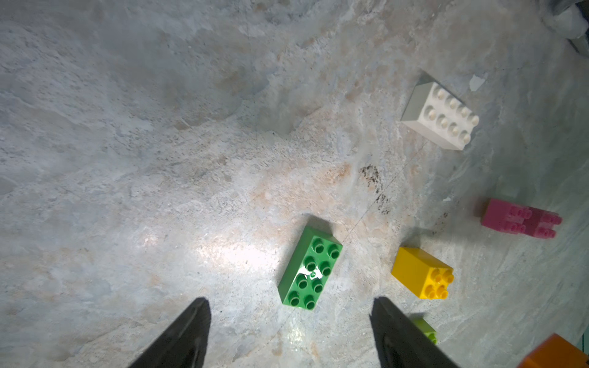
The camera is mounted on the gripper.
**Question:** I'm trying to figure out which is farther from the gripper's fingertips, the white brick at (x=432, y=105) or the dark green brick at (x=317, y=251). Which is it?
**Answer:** the white brick

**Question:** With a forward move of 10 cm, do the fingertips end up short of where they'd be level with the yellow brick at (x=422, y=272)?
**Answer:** no

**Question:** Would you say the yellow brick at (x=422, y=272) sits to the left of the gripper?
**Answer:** no

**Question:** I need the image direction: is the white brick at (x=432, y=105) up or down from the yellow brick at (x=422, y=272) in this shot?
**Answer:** up

